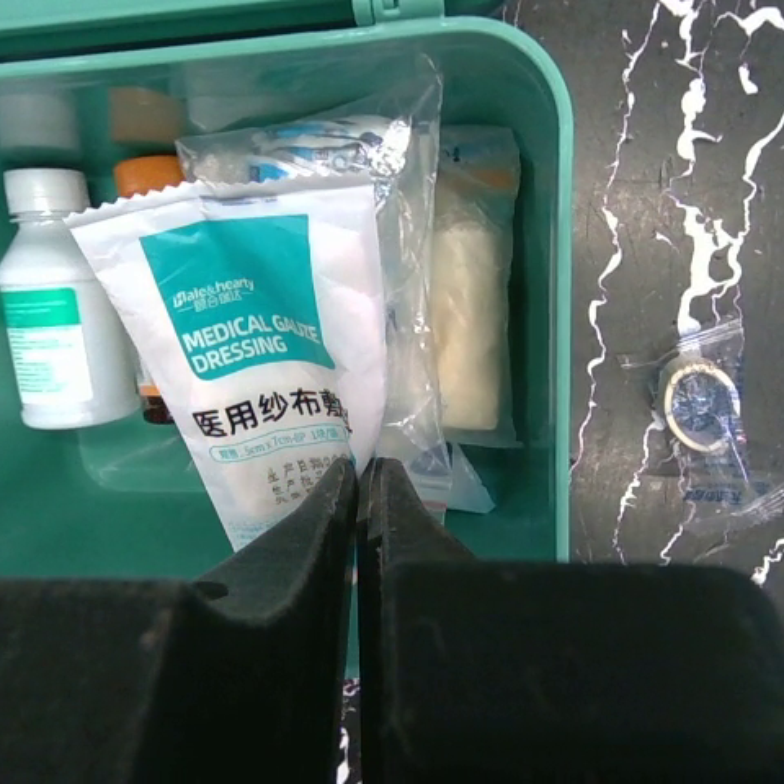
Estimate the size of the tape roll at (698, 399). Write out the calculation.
Real span ~ 2.9 cm
Opposite edges: (660, 405), (739, 405)
Span in pixels = 739 - 660 = 79 px
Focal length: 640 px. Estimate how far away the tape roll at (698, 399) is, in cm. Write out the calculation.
Depth = focal length * real span / span in pixels = 640 * 2.9 / 79 = 23.5 cm
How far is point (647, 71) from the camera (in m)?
0.240
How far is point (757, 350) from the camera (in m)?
0.257
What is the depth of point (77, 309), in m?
0.243
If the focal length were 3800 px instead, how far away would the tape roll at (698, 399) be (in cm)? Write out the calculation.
Depth = focal length * real span / span in pixels = 3800 * 2.9 / 79 = 139.5 cm
